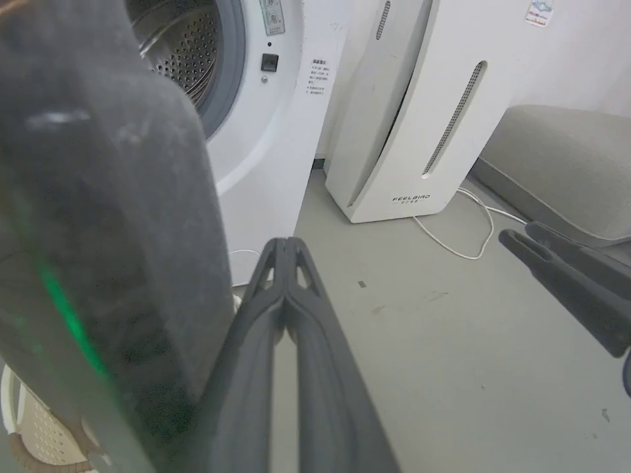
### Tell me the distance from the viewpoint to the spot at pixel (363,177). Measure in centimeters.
The spot at pixel (363,177) sits about 91.7 centimeters away.

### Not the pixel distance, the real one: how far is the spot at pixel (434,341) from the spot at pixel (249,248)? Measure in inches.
Just about 18.6 inches.

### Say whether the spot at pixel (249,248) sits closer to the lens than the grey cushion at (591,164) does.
Yes.

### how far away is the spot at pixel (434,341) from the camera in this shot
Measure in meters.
Roughly 0.753 meters from the viewpoint.

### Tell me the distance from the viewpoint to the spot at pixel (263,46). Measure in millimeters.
That's 401 millimeters.

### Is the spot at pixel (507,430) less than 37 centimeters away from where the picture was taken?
No.

